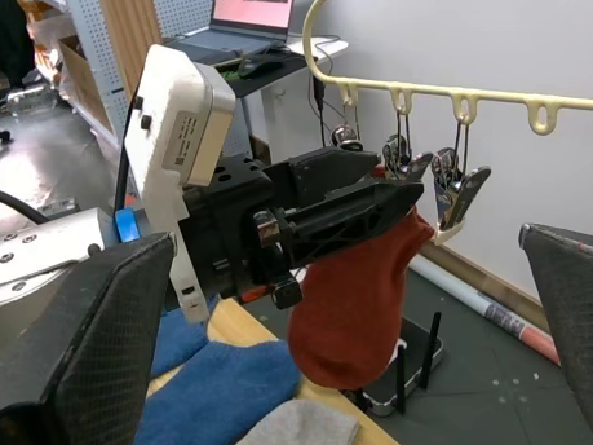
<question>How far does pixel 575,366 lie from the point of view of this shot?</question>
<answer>8.8 cm from the camera.</answer>
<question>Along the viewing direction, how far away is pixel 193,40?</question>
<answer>Depth: 142.6 cm.</answer>
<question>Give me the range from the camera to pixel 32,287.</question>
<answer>Somewhere near 18.8 cm.</answer>
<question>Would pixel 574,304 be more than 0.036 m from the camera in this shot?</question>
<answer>Yes.</answer>
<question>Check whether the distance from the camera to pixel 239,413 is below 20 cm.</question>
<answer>No.</answer>
